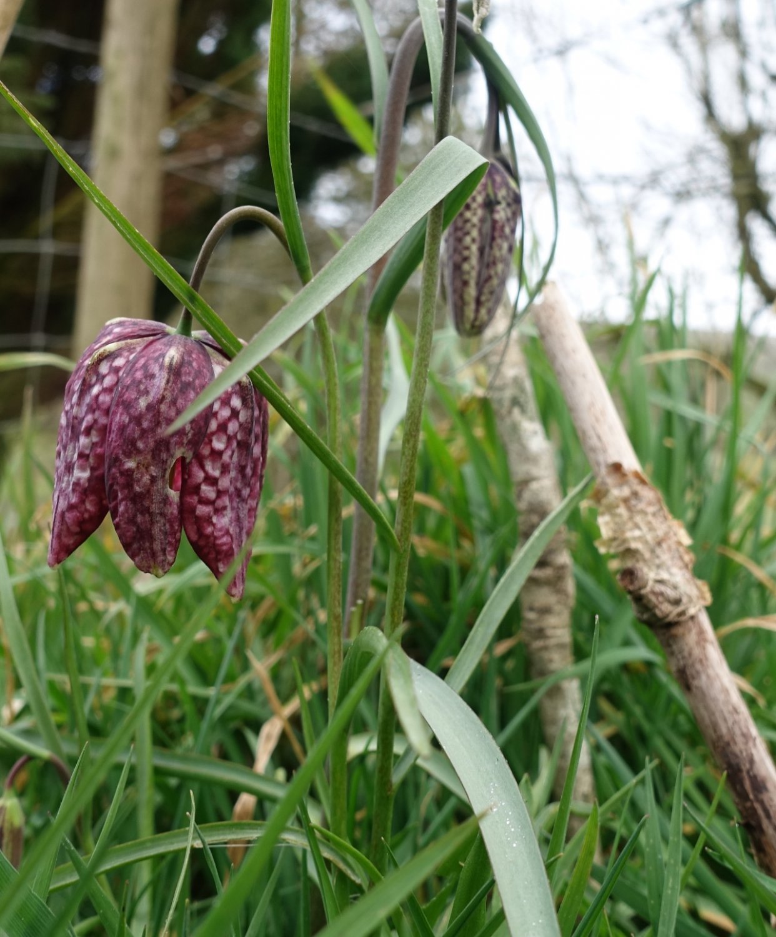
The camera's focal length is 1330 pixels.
(1) Which is the more distant of the snake's head fritillary flower at <155, 459> and the flower bud at <482, 249>?
Solution: flower bud
(2) Which is the more distant of the green flower stem at <332, 481> and the peeled wooden stick at <555, 561>?
Solution: peeled wooden stick
(3) Which is the more distant of point <745, 598> and the long narrow leaf at <353, 258>?
Solution: point <745, 598>
(4) Which is the more distant of point <628, 515> and point <230, 527>?
Solution: point <628, 515>
(5) Give the depth of the grass blade at <572, 768> relative to the camera. Answer in centimeters.
Solution: 19.5
(6) Estimate the camera's range to point <243, 435>. Answer in centimeters.
Solution: 20.3
